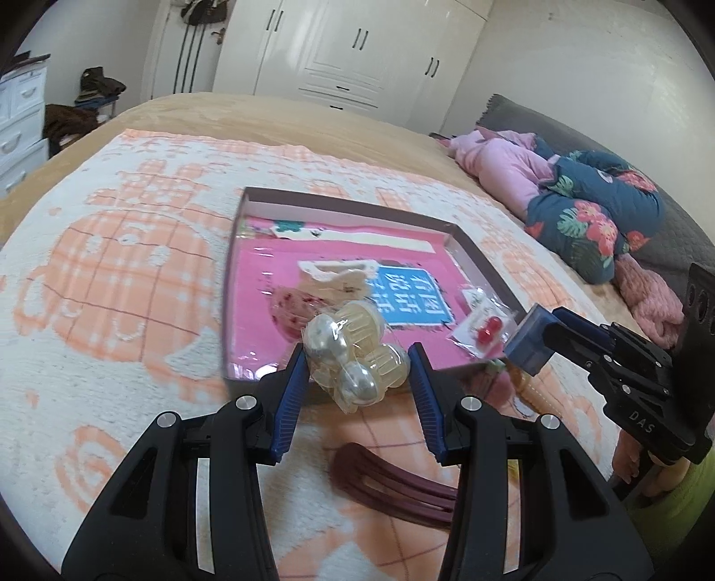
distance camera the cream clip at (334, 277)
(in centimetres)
21.8 cm, roughly.
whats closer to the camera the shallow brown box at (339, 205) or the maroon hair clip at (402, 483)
The nearer one is the maroon hair clip.
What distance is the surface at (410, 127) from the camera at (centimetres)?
It's roughly 251.5 cm from the lens.
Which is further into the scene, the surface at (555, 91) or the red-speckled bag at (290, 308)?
The surface at (555, 91) is further.
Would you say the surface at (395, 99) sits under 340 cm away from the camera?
yes
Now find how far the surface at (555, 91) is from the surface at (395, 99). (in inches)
Around 60.4 in.
